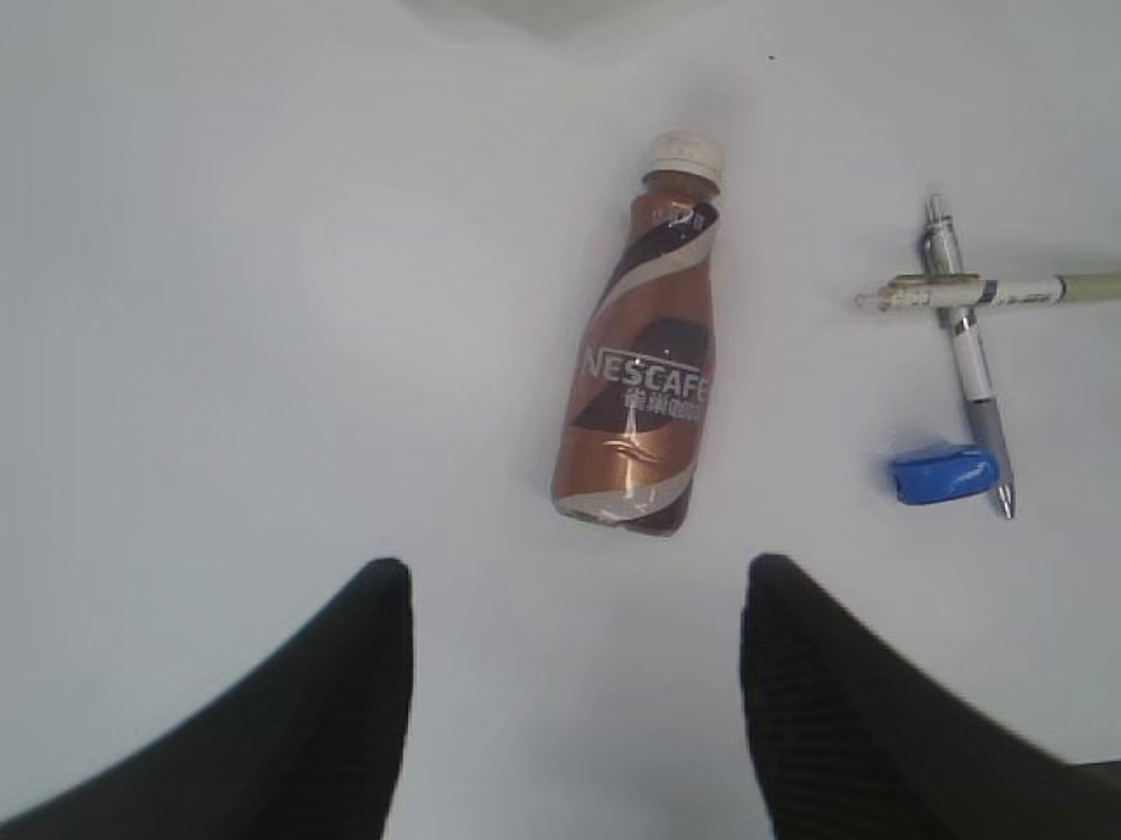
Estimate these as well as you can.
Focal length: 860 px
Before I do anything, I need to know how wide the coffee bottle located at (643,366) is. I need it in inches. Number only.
2.0
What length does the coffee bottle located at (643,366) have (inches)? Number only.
6.4
